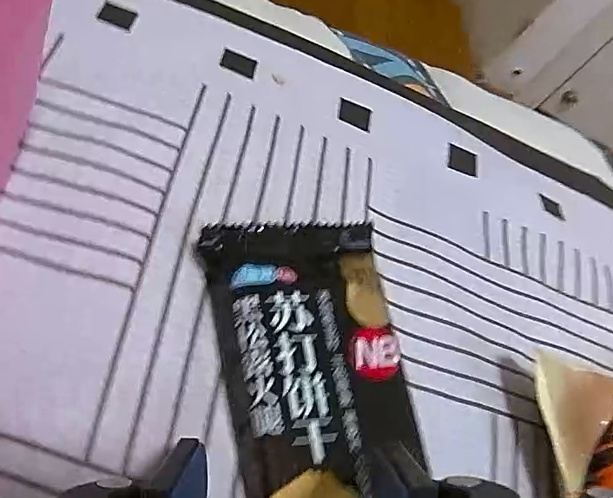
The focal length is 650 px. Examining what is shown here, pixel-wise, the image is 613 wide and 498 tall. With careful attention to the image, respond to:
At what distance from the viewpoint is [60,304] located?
17.3cm

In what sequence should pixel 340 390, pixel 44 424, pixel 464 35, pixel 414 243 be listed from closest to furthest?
pixel 44 424 < pixel 340 390 < pixel 414 243 < pixel 464 35

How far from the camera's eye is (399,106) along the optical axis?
290 mm

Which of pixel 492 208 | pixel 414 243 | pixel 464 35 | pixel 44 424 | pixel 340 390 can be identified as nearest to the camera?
pixel 44 424

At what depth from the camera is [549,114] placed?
48.17 inches

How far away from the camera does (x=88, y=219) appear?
0.191 metres

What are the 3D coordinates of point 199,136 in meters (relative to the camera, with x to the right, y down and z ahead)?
(-0.038, -0.040, 0.227)

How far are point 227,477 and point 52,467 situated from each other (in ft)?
0.156

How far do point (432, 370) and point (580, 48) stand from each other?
1.070 metres

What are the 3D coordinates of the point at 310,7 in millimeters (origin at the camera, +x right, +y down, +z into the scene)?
(9, -417, 1067)

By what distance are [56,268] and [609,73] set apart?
1.197 meters

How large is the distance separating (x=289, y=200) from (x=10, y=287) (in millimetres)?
101

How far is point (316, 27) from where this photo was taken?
0.325m

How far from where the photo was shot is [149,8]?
0.254 metres

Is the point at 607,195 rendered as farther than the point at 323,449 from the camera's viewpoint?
Yes

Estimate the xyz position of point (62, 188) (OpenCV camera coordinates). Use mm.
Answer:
(-76, -20, 192)

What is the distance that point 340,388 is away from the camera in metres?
0.174

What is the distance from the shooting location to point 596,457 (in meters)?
0.200

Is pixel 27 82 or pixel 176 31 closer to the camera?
pixel 27 82

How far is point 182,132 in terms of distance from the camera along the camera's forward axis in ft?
0.737

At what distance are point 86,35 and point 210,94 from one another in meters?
0.054

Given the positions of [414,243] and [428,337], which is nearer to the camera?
[428,337]

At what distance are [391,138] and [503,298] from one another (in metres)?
0.082
